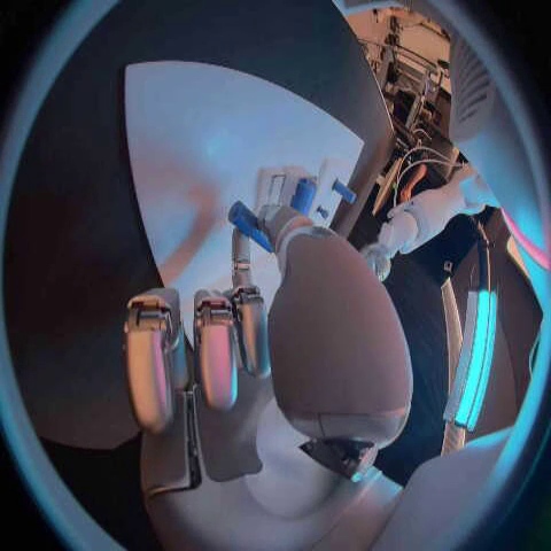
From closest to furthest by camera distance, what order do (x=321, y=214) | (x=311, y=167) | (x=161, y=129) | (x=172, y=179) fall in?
(x=161, y=129) → (x=172, y=179) → (x=311, y=167) → (x=321, y=214)

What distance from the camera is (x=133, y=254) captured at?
91 millimetres

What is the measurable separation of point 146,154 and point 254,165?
0.090 meters

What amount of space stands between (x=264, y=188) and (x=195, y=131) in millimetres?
86

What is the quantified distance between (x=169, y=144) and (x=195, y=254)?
83mm

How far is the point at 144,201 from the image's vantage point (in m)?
0.078

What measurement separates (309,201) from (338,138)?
11.4 cm

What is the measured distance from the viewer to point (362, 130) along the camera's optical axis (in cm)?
22.7

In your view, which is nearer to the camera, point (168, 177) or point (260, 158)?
point (168, 177)

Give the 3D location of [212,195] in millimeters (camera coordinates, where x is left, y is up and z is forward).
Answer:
(49, 52, 117)

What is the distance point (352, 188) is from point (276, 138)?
339mm

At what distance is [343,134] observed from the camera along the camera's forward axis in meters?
0.195

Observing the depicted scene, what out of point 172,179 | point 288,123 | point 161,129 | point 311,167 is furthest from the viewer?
point 311,167

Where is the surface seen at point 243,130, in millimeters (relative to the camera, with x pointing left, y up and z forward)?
(22, 90, 101)

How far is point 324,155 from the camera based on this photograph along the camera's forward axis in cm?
19.2

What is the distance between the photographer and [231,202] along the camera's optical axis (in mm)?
135

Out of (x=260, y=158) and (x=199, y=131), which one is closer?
(x=199, y=131)

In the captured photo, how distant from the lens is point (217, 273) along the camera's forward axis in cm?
17.7

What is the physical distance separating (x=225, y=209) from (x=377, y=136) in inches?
17.32

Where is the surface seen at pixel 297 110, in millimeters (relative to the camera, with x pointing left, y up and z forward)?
(-25, 128, 119)

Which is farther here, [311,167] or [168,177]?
[311,167]

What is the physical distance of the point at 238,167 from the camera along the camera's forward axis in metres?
0.118

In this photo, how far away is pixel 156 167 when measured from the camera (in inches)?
2.88
